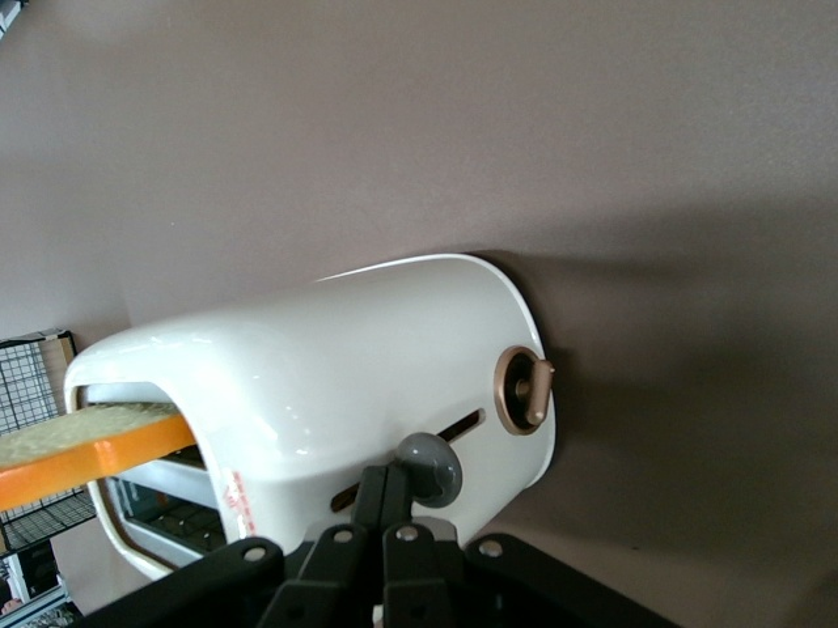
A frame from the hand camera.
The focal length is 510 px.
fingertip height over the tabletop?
roughly 13.4 centimetres
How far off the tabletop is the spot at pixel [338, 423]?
roughly 13.8 centimetres
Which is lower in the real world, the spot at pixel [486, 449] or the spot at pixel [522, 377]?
the spot at pixel [522, 377]
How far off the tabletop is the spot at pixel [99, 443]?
roughly 18.1 centimetres
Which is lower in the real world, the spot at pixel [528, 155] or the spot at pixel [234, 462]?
the spot at pixel [528, 155]
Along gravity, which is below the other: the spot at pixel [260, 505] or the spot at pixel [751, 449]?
the spot at pixel [751, 449]
